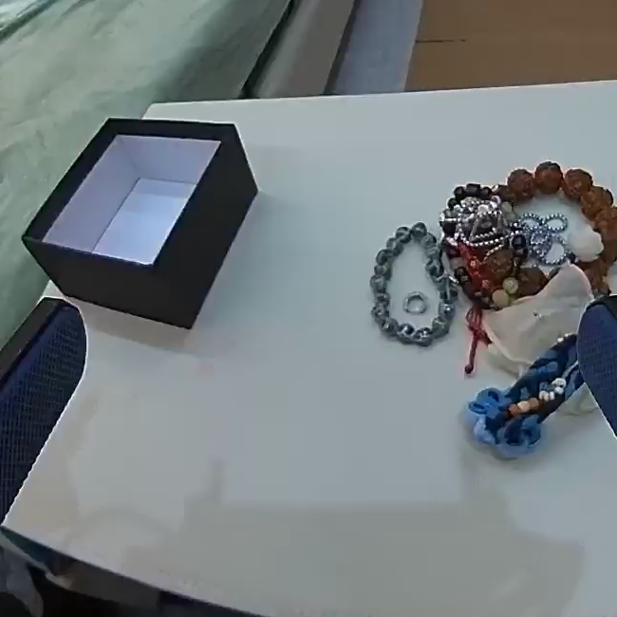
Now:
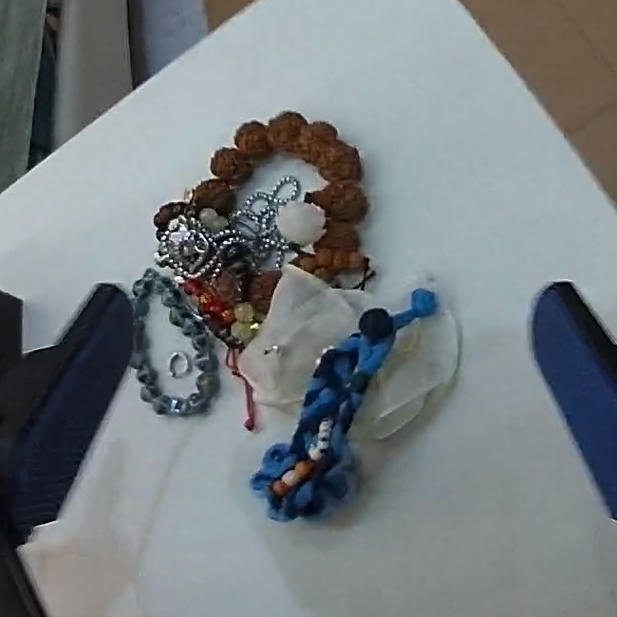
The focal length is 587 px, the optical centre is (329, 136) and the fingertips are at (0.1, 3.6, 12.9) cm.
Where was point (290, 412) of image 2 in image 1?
[510, 369]
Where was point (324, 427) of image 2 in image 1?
[554, 384]
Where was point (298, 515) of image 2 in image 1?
[502, 442]
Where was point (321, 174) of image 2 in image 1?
[592, 223]
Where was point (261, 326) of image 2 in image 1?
[530, 297]
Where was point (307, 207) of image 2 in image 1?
[594, 235]
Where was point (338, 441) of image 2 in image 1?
[566, 396]
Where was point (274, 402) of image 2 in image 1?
[503, 358]
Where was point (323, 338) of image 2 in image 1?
[572, 325]
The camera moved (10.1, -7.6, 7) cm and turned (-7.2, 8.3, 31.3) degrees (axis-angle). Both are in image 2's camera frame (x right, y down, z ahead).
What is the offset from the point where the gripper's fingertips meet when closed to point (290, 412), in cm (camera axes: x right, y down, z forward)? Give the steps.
Match in image 1: (510, 369)
Lens distortion: significant, but it mostly cancels in the depth
With the camera's turn undone = (510, 369) rotated by (7.2, -8.3, -31.3) degrees = (488, 187)
Shift in y = 187 - 412 = -225 px
Pixels from centre = 187 - 136 = 51 px
Depth = (focal length * move down - pixels from centre * move ahead) / shift = (587 * (-7.6) - 51 * 7) / (-225) = (-4461.2 - 357) / (-225) = -4818.2 / (-225) = 21.4 cm
Right of the camera ~ -1.6 cm
Down from the camera ~ 11.0 cm
Offset = (right, down, depth) - fingertips = (-1.6, 11.0, 21.4) - (0.1, 3.6, 12.9) = (-1.7, 7.4, 8.5) cm
Would closing now pinch that exact spot? no
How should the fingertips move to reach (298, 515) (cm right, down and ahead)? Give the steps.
Match in image 1: (502, 442)
Lens distortion: too large to triangulate
Estimated depth ~ 16.7 cm
Right of the camera ~ -1.0 cm
Down from the camera ~ 12.8 cm
Offset = (right, down, depth) - fingertips = (-1.0, 12.8, 16.7) - (0.1, 3.6, 12.9) = (-1.1, 9.2, 3.8) cm
Would closing now pinch that exact spot? no
